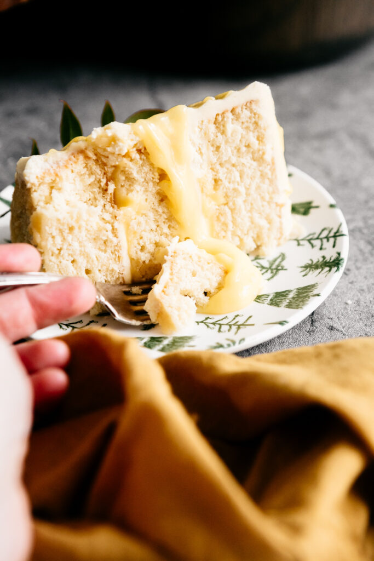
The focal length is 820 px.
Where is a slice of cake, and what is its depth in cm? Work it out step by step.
Pixel: (163, 194)
Endpoints: (10, 224), (286, 172)
Span in pixels = √((286 − 10)² + (224 − 172)²) = 281 px
Actual span ≈ 12.0 cm
Depth = focal length × actual span / span in pixels = 820 × 12.0 / 281 = 35.0 cm
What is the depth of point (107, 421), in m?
0.245
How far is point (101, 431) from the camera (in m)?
0.242
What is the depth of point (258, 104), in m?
0.359
